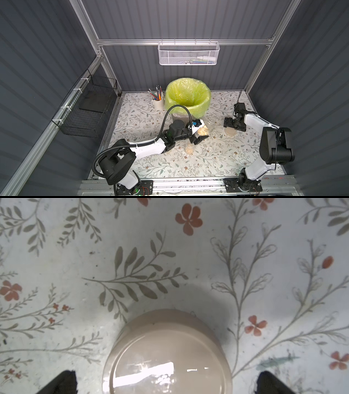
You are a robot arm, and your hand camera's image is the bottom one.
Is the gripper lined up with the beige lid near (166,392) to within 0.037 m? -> yes
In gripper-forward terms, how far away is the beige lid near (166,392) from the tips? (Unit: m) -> 0.009 m
